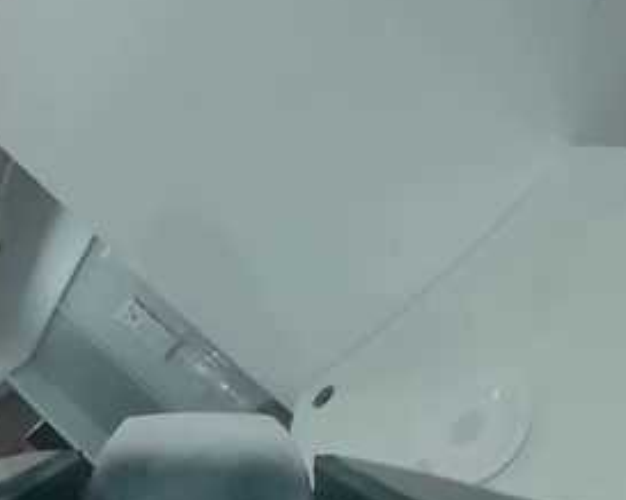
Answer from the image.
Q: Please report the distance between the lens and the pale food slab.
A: Pale food slab not visible
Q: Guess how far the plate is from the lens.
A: 14.5 inches
